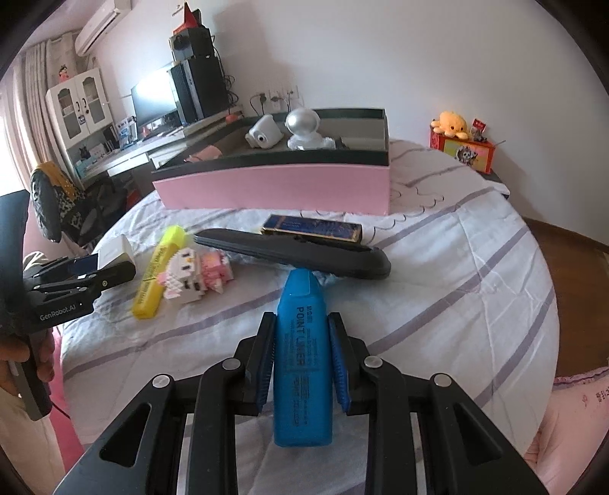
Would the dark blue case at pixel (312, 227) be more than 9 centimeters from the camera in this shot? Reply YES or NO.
YES

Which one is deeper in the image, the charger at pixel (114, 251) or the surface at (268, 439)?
charger at pixel (114, 251)

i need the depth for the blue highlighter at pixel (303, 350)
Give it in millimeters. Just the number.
93

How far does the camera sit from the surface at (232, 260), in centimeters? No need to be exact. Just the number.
18

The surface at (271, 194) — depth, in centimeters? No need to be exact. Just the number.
21

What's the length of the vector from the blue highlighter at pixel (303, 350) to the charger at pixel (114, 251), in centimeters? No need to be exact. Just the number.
20

